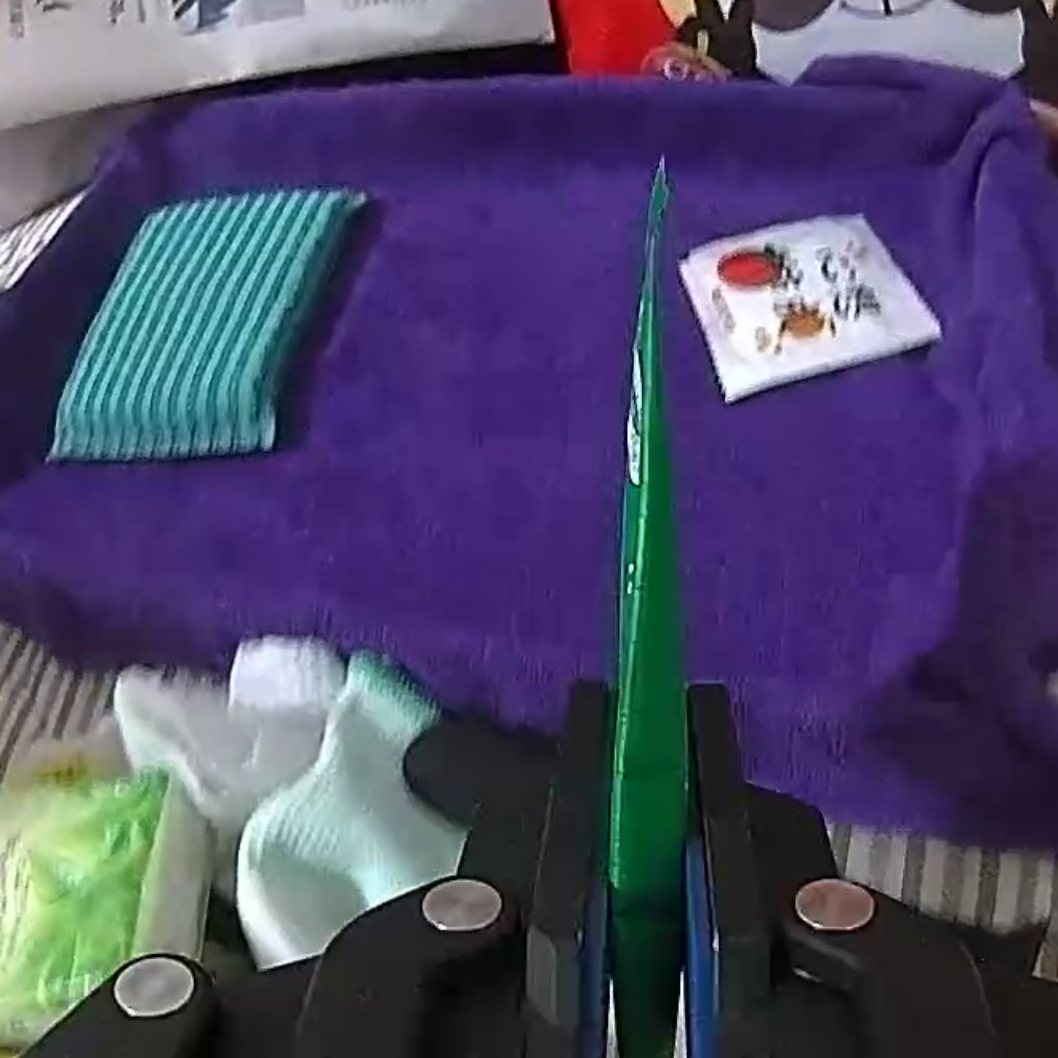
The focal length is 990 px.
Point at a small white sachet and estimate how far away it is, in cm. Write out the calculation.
Location: (807, 317)
Endpoints: (699, 328), (903, 270)
Apparent span = sqrt((903 - 699)^2 + (328 - 270)^2) = 212 px
Real span: about 6.3 cm
Depth = focal length * real span / apparent span = 990 * 6.3 / 212 = 29.4 cm
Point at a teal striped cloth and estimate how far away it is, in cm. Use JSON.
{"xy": [212, 325], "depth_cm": 29.0}
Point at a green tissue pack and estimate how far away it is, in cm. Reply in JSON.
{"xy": [36, 901], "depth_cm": 15.0}
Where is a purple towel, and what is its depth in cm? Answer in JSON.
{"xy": [500, 413], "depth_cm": 27.2}
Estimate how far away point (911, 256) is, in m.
0.28
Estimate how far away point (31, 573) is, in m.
0.23
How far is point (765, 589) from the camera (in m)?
0.23
